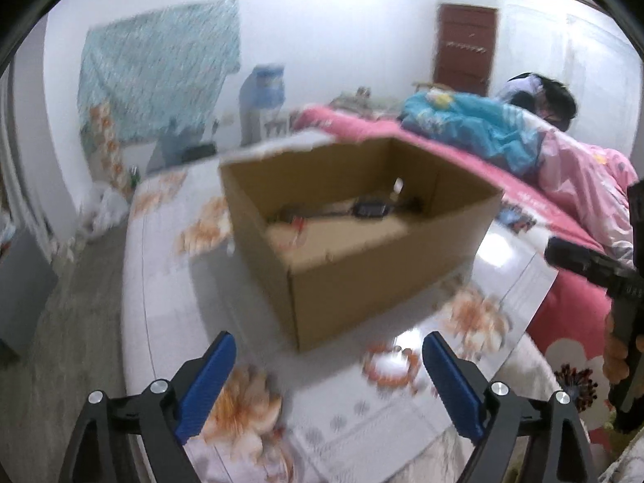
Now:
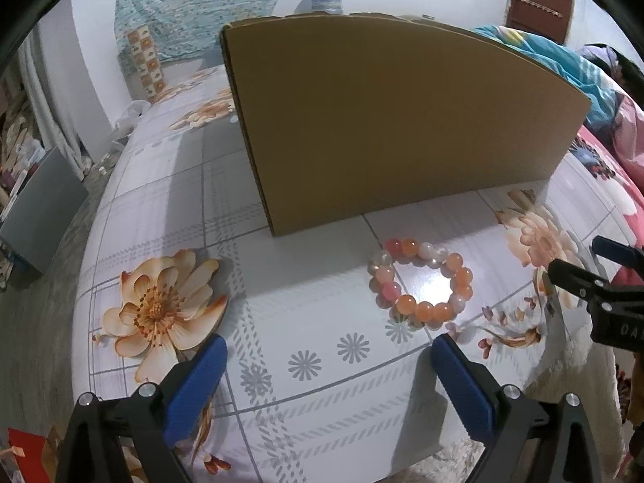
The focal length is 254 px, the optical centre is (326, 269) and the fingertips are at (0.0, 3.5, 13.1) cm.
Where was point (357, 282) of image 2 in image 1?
[355, 373]
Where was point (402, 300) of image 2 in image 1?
[382, 378]
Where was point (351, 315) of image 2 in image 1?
[356, 391]
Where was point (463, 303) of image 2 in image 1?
[416, 371]
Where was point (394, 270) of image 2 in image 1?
[374, 362]
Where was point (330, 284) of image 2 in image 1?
[340, 377]
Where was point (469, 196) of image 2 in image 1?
[414, 299]
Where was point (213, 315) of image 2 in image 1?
[275, 407]
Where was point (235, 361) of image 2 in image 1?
[298, 431]
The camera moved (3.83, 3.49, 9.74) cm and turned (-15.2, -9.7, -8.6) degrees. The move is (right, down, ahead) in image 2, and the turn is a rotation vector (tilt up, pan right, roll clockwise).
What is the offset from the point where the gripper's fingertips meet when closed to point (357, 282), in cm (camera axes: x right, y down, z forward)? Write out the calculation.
In image 1: (355, 373)
Lens distortion: small
With the camera's turn undone = (355, 373) rotated by (15.2, 9.7, 8.6) degrees = (386, 308)
Parallax in x = 386 - 357 = 29 px
Pixels from centre = 386 - 326 = 60 px
Depth = (focal length * move right - pixels from centre * move ahead) / parallax = (254 * 3.83 - 60 * 9.74) / 29 = (972.82 - 584.4) / 29 = 388.42 / 29 = 13.4 cm
Right of the camera = (x - centre x) * depth / focal length = (357 - 326) * 13.4 / 254 = 1.6 cm
Down from the camera = (y - centre y) * depth / focal length = (282 - 269) * 13.4 / 254 = 0.7 cm
From the fingertips = (right, down, depth) - fingertips = (1.6, 0.7, 13.4) - (0.0, 3.5, 13.1) = (1.6, -2.8, 0.3) cm
Between the fingers? no
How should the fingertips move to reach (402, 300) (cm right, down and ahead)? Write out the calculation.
In image 1: (382, 378)
Lens distortion: too large to triangulate
Depth ≈ 12.3 cm
Right of the camera ≈ 3.9 cm
Down from the camera ≈ 1.6 cm
From the fingertips = (right, down, depth) - fingertips = (3.9, 1.6, 12.3) - (0.0, 3.5, 13.1) = (3.9, -1.9, -0.8) cm
Between the fingers? no
